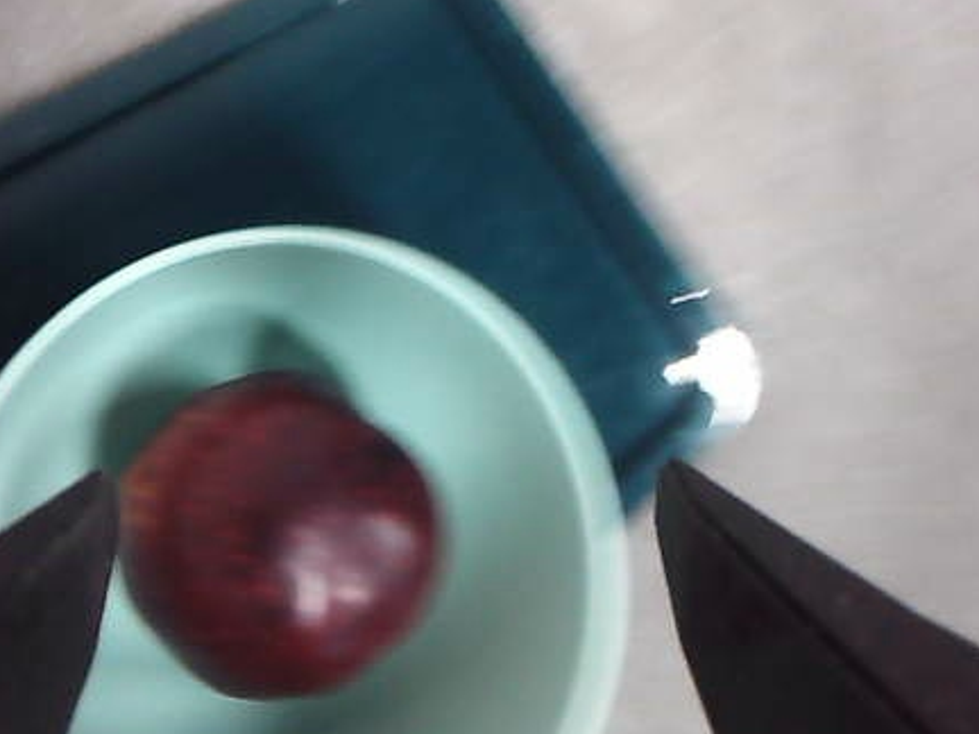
Q1. What direction, left or right, puts the gripper in line with the plum at x=279, y=531?
A: right
B: left
A1. B: left

Q2. Moving forward 6 cm along where it's aimed, does the hand stay short of the plum at x=279, y=531?
A: Yes
B: No
A2. B: No

